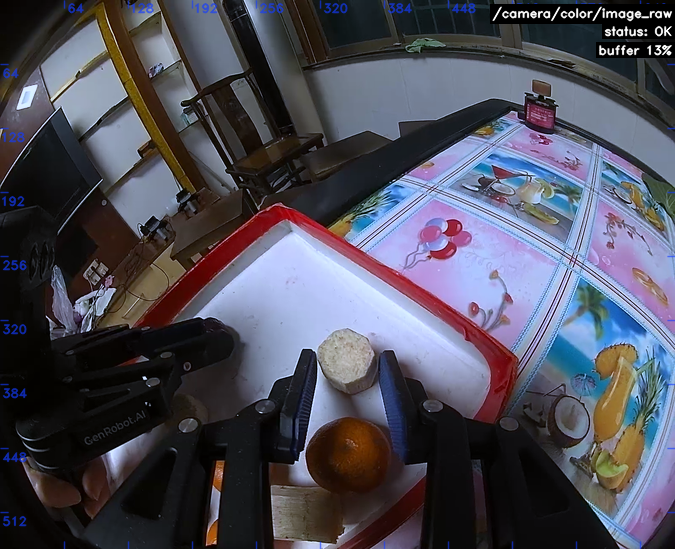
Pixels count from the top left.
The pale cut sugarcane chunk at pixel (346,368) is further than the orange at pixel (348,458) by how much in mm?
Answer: 26 mm.
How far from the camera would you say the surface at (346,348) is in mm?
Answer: 118 mm.
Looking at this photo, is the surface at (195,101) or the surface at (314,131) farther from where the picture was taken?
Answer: The surface at (314,131).
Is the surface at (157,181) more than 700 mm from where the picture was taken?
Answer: Yes.
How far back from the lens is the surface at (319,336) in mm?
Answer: 155 mm.
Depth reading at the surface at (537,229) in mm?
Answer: 168 mm.
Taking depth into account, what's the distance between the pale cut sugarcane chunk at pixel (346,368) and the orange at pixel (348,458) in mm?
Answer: 41 mm.
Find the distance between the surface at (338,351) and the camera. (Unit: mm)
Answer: 118 mm.
